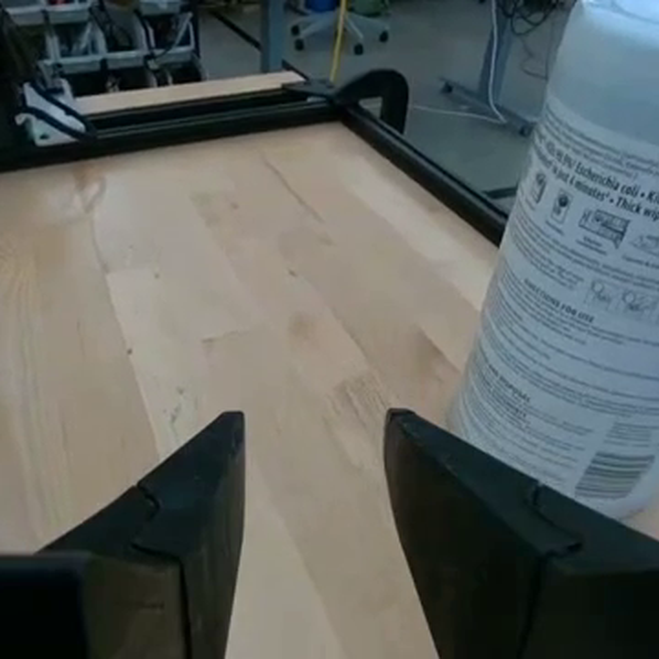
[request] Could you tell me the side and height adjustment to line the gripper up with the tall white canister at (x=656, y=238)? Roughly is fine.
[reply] Right: 12 cm; up: 2 cm.
